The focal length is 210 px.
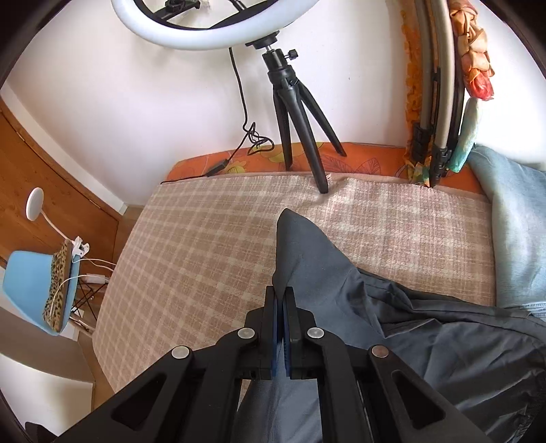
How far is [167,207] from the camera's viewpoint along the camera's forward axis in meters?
0.444

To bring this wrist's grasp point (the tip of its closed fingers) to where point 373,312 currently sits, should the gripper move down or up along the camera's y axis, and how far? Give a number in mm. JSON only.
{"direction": "down", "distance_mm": 36}

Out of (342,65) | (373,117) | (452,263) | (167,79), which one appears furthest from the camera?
(167,79)

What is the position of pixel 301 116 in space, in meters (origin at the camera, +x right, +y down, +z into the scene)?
(0.031, -0.143, 0.219)

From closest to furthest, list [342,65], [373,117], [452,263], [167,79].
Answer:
[452,263], [342,65], [373,117], [167,79]

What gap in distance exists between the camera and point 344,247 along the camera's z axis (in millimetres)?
242

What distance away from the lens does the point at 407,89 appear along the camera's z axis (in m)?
0.183

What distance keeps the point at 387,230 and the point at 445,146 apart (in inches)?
5.26

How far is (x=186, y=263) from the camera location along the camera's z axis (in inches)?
12.88

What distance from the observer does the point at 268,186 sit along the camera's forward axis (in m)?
0.336

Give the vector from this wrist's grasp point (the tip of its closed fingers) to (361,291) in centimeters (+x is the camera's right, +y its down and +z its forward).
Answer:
(8.1, 1.6, 5.5)

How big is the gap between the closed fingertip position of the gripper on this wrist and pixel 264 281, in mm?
131

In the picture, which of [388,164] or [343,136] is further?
[343,136]

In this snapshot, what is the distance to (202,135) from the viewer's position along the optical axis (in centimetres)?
43.0

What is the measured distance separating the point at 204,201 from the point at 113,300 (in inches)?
13.63

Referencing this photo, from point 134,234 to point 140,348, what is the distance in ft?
1.024

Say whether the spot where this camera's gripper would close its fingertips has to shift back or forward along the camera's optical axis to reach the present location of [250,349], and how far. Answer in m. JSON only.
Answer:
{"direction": "back", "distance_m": 0.058}

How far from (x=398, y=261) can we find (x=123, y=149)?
888mm

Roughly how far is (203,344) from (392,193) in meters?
0.326

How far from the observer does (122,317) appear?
0.341 m

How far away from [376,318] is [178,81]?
0.492 meters

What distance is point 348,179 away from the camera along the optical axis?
10.99 inches

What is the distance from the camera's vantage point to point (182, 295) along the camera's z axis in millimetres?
298

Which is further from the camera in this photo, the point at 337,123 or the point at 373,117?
the point at 337,123

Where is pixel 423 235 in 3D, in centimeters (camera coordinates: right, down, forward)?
(17.8, -0.2, 20.9)

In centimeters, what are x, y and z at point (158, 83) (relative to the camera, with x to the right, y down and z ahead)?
(-24.5, -32.1, 30.2)
